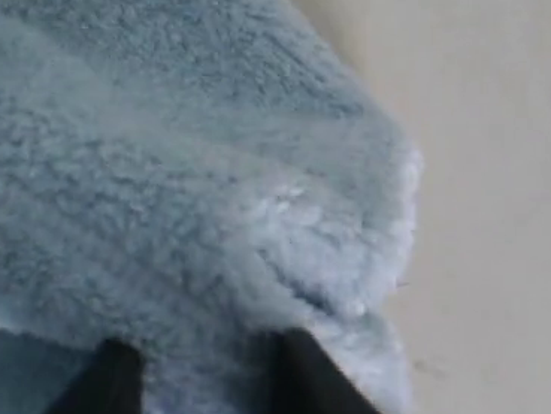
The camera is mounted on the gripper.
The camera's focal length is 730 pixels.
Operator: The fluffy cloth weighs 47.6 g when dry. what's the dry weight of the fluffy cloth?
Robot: The fluffy cloth weighs 47.6 g dry.
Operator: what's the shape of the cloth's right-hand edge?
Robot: It's an uneven, rounded bulge with a crease lower down.
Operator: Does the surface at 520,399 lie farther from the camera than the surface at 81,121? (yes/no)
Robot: yes
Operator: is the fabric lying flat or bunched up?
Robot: bunched up, with folds
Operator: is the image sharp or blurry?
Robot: It's fairly blurry, with soft detail throughout.
